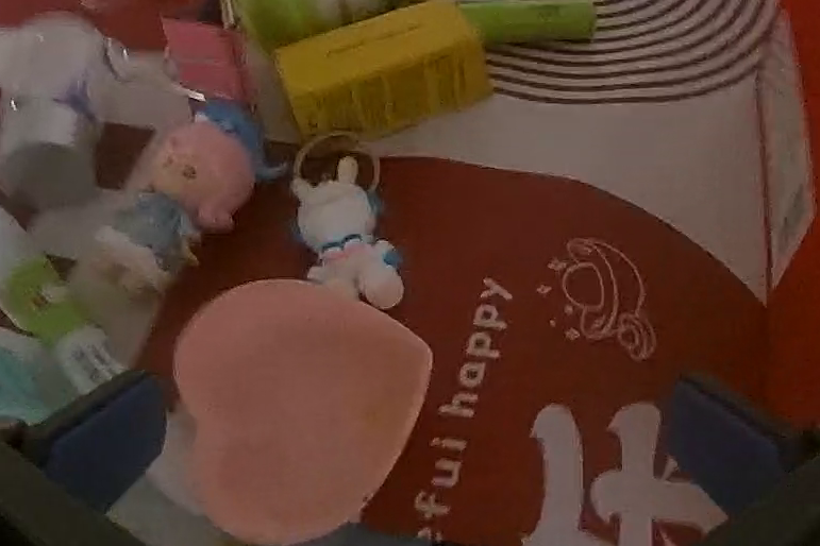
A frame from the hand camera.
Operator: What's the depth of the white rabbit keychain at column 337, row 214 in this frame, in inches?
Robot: Around 9.8 inches.
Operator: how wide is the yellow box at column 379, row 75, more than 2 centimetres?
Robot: Yes.
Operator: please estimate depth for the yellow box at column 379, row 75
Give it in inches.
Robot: Around 10.6 inches.
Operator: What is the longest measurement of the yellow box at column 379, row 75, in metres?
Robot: Around 0.070 metres.
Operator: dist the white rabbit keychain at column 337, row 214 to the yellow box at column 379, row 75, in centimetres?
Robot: Around 5.3 centimetres.
